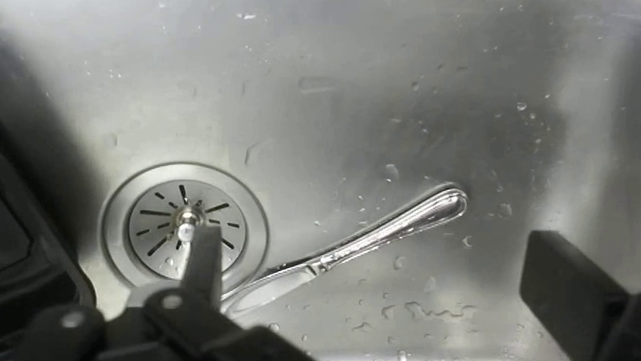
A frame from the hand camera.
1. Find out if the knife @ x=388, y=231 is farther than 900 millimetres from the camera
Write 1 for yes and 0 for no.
0
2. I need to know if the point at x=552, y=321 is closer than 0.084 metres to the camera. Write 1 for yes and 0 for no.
0
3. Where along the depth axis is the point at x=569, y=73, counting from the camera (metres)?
0.347
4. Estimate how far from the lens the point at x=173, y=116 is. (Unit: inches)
13.4
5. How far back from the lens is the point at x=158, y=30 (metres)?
0.314
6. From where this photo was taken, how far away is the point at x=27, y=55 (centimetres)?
31.2
